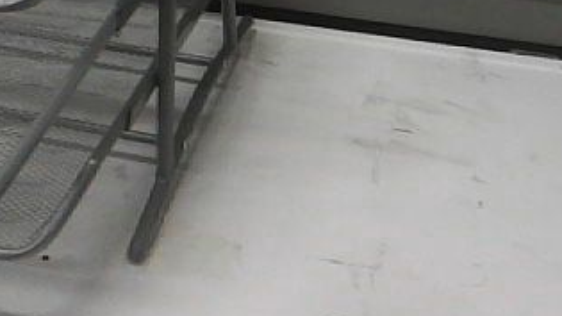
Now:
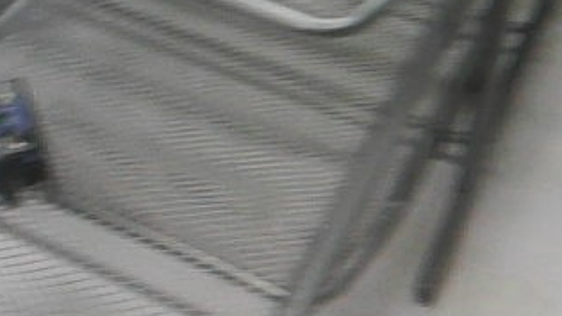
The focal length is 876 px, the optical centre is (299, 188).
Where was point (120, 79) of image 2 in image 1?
out of view
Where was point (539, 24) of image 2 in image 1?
[222, 59]
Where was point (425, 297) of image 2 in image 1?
[137, 258]
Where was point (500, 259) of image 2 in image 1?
[199, 224]
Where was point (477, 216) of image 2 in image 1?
[179, 198]
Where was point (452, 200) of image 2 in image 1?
[154, 184]
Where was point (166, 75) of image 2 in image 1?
out of view
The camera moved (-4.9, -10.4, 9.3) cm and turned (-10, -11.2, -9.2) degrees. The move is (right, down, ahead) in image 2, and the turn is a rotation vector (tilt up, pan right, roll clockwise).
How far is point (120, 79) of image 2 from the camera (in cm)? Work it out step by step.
Same point in image 1: out of view, so can't triangulate
Estimated depth ≈ 47.8 cm
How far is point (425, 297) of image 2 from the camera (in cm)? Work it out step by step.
Same point in image 1: (137, 258)
Lens distortion: small
Without the rotation = (137, 258) rotated by (10, 11.2, 9.2) degrees = (313, 92)
Disparity in y = 92 − 297 = -205 px
Pixels from centre = 92 − 188 = -96 px
Depth = (focal length × move down − pixels from centre × move ahead) / disparity = (876 × (-10.4) − (-96) × 9.3) / (-205) = (-9110.4 − (-892.8)) / (-205) = -8217.6 / (-205) = 40.1 cm
